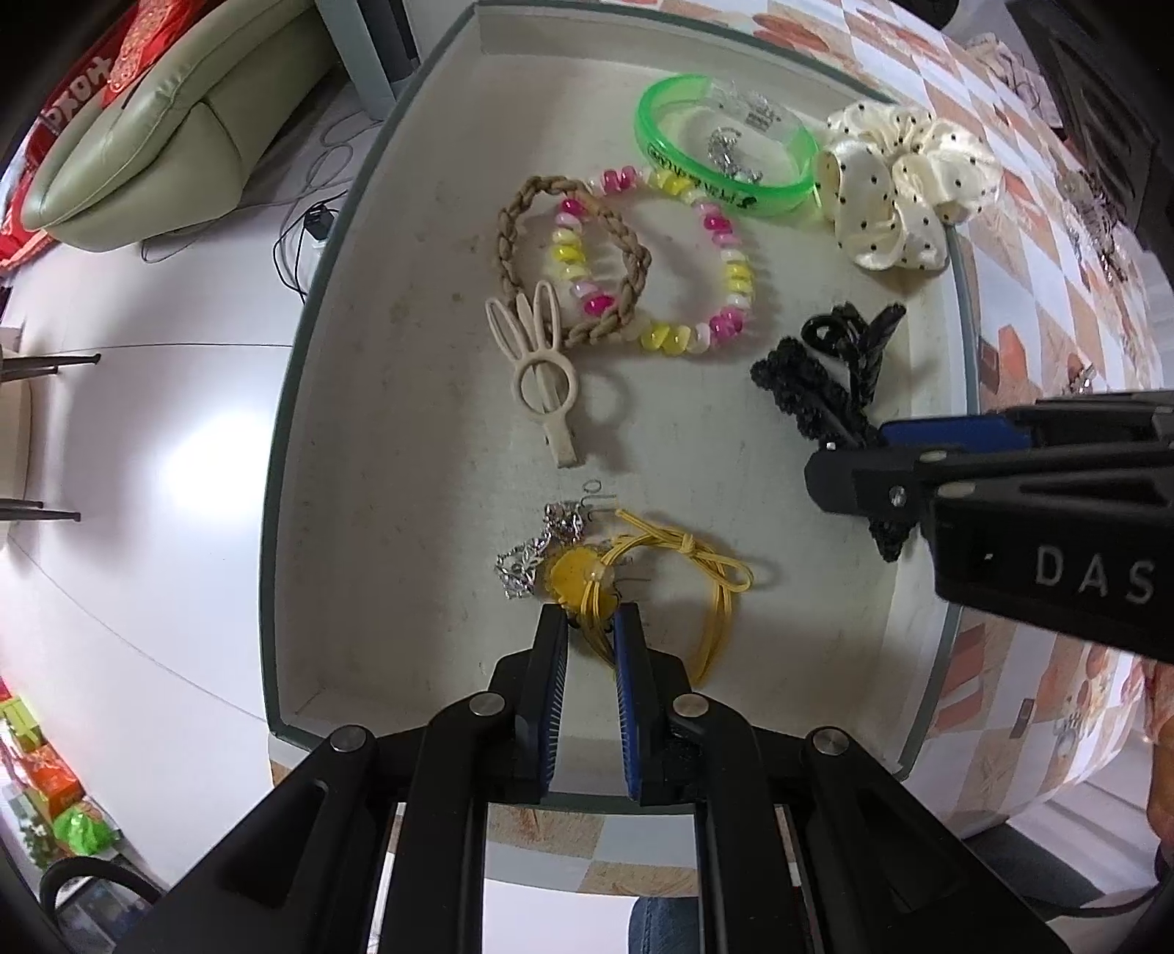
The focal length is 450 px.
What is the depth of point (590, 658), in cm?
13.3
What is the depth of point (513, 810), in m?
0.132
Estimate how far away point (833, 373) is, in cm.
13.9
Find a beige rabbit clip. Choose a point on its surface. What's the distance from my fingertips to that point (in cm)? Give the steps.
Where the fingertips would meet: pixel (591, 619), depth ≈ 13.1 cm
Beige rabbit clip: pixel (532, 346), depth ≈ 12.4 cm
Ahead = object depth − fingertip depth = 12.4 − 13.1 = -0.7 cm
Right of the fingertips ≈ -1.7 cm
Down from the fingertips ≈ -7.9 cm
Straight-line distance = √(ahead² + right² + down²) = √((-0.7)² + (-1.7)² + (-7.9)²) = 8.1 cm
